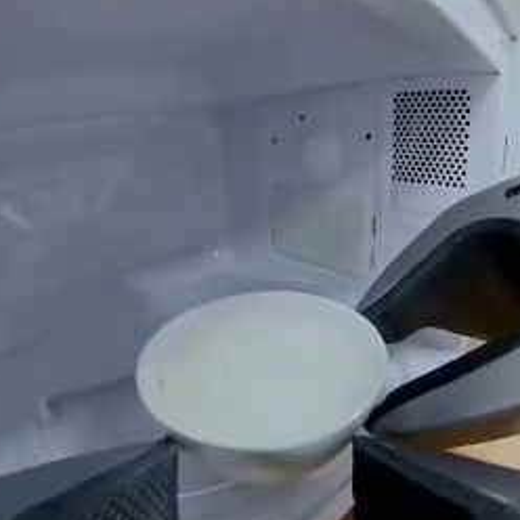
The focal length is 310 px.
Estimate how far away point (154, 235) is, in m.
0.32
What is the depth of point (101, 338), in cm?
22.8
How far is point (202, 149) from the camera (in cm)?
30.7
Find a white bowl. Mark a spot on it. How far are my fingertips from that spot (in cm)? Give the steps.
Where the fingertips would meet: at (286, 437), depth ≈ 11.0 cm
White bowl: at (265, 374), depth ≈ 11.1 cm
Forward = object depth - fingertip depth = 11.1 - 11.0 = 0.1 cm
Right of the fingertips ≈ -0.8 cm
Down from the fingertips ≈ -2.4 cm
Straight-line distance = √(forward² + right² + down²) = √(0.1² + (-0.8)² + (-2.4)²) = 2.5 cm
